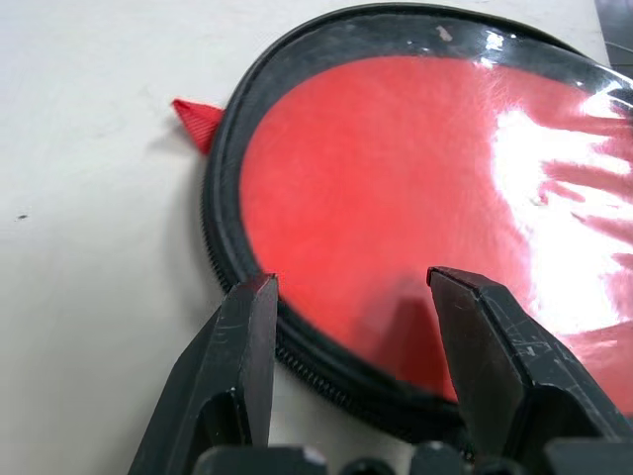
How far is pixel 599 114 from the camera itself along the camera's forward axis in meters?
0.17

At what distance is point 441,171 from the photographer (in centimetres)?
14.9

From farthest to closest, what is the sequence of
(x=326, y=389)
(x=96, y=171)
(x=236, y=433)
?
(x=96, y=171) > (x=326, y=389) > (x=236, y=433)

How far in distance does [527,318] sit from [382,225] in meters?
0.07

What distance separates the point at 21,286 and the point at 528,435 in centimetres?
13.3

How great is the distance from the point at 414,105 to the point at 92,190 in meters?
0.13

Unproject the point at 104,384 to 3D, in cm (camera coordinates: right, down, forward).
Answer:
(-5.7, 3.9, 10.3)

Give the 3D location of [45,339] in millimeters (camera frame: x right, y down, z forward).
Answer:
(-75, 28, 106)

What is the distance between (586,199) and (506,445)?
0.12m

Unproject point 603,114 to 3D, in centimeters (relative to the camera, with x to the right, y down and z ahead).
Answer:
(13.0, -5.6, 17.3)

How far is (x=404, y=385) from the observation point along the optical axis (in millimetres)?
101

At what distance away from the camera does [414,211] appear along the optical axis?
0.449 ft

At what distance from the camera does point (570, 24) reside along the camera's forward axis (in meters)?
0.22

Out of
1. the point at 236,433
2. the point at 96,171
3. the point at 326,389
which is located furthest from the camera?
the point at 96,171

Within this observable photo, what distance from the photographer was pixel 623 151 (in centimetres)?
16.3

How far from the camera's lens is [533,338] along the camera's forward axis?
0.221 ft

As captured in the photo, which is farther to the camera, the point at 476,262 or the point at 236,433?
the point at 476,262

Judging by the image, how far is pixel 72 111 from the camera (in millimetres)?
147

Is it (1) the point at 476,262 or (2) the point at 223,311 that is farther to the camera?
(1) the point at 476,262

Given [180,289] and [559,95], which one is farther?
[559,95]

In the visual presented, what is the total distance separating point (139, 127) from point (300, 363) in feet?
0.34

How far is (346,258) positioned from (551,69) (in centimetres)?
14.6

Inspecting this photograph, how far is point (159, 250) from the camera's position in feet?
0.40
